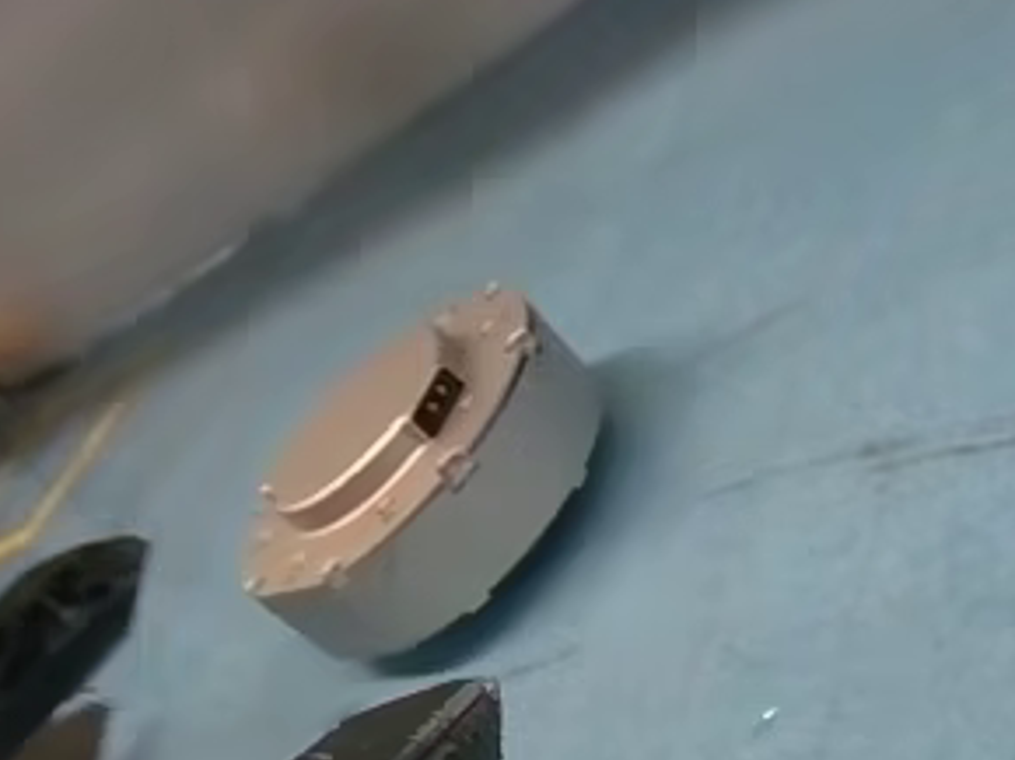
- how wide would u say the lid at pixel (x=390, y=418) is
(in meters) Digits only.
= 0.088
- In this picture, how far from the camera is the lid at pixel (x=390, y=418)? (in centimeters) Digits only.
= 30.4
